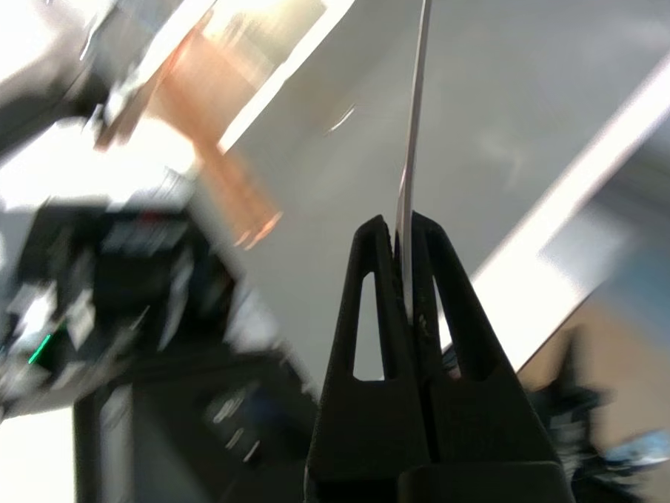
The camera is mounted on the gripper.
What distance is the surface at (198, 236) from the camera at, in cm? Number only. 77.4
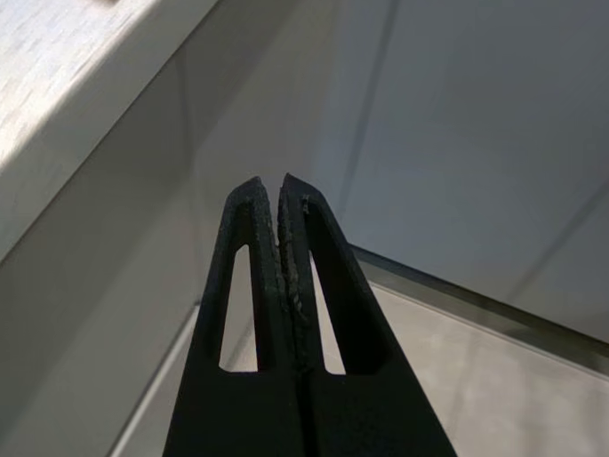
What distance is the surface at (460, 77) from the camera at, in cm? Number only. 75.1
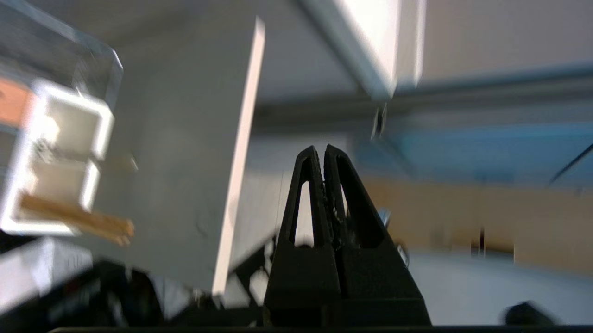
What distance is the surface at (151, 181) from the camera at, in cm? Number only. 38.3
